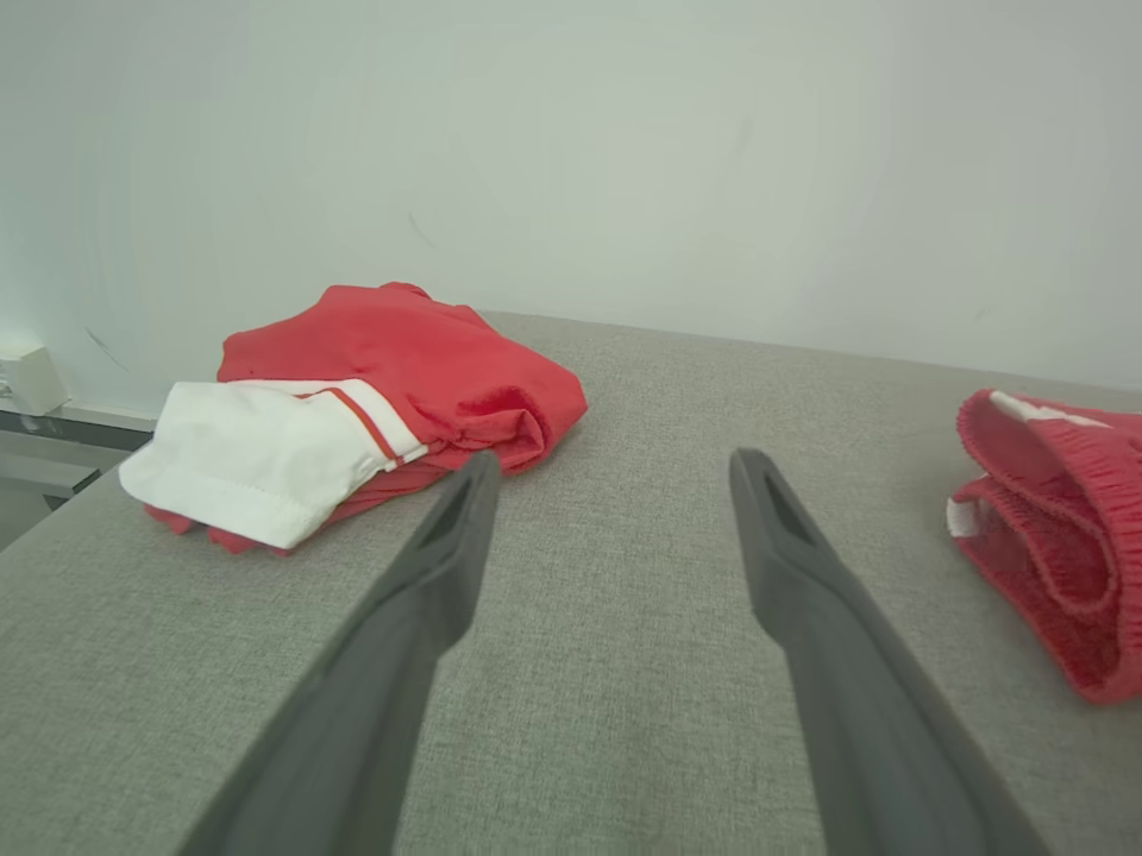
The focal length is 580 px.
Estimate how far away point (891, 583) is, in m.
0.231
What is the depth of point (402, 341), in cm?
28.0
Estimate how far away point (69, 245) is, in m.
0.662
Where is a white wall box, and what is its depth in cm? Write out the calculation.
Pixel: (19, 371)
Edge pixels: (0, 338), (37, 415)
Apparent span = sqrt((37 - 0)^2 + (415 - 338)^2) = 85 px
True span ≈ 11.1 cm
Distance from the camera = focal length * true span / apparent span = 580 * 11.1 / 85 = 75.7 cm
